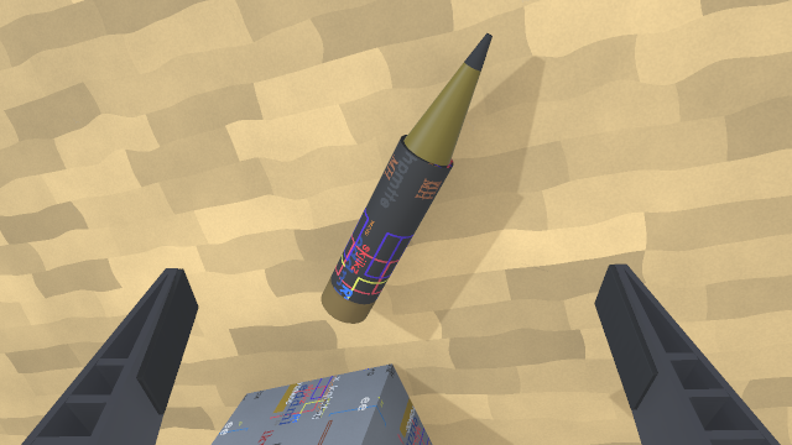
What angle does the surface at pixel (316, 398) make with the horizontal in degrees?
90
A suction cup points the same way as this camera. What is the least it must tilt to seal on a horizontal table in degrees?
28
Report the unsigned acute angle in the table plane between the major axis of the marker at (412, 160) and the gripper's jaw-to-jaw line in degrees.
64
